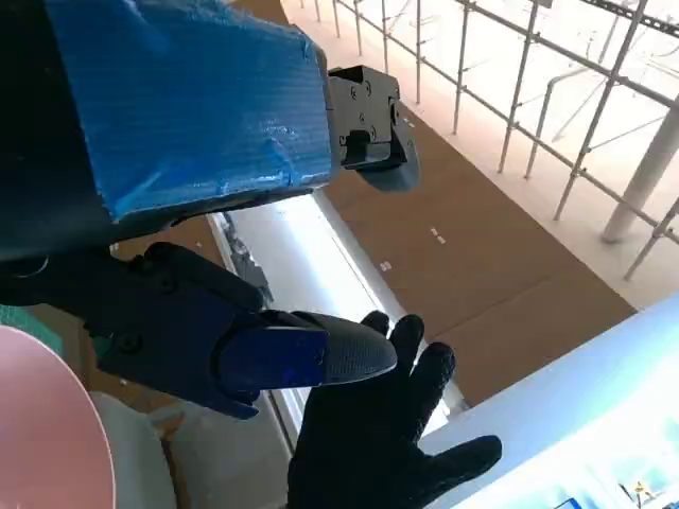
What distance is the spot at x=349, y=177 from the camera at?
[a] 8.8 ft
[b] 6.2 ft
a
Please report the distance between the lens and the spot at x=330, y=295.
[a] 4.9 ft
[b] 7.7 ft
b
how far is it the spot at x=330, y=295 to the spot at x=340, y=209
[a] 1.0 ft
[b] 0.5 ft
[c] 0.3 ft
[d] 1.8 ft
d
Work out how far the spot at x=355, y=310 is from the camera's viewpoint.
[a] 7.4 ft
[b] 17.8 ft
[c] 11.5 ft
a
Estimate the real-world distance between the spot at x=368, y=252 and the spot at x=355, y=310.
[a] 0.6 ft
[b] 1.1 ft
b
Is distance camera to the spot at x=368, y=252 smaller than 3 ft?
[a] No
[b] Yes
a
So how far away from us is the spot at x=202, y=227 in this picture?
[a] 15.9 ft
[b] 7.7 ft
b
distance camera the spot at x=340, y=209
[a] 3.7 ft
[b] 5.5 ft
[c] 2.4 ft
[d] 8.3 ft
d
